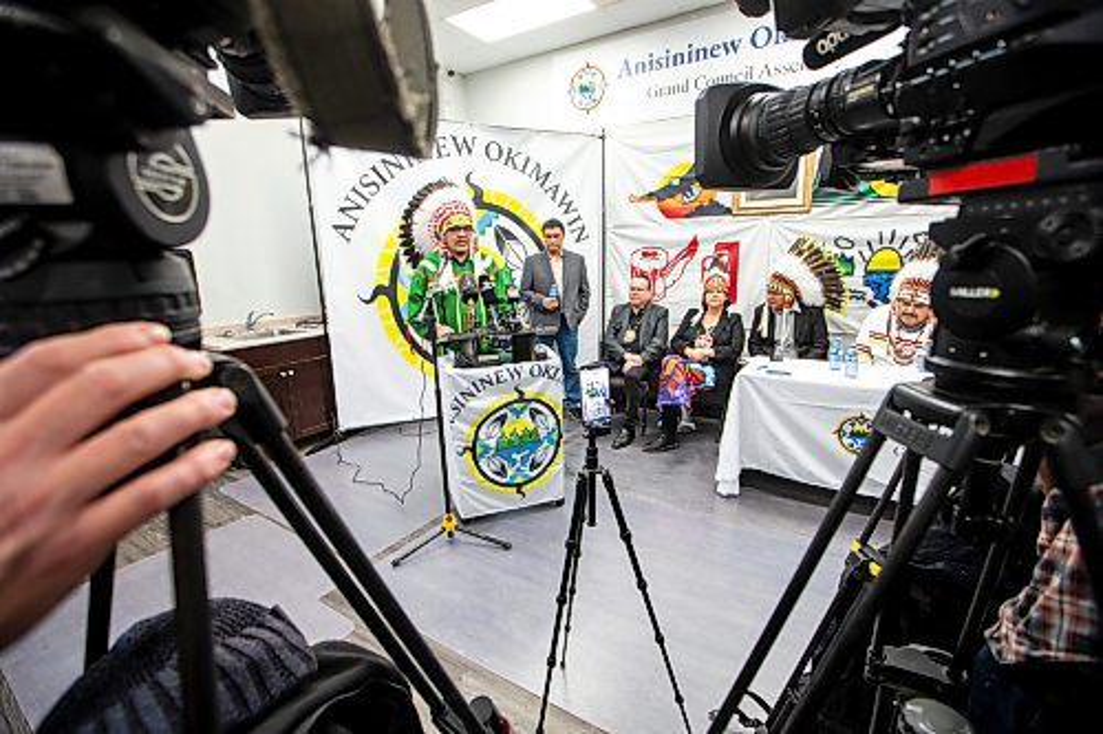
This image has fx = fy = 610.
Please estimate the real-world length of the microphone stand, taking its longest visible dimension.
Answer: 1.32 m
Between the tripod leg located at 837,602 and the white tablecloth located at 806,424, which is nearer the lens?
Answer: The tripod leg
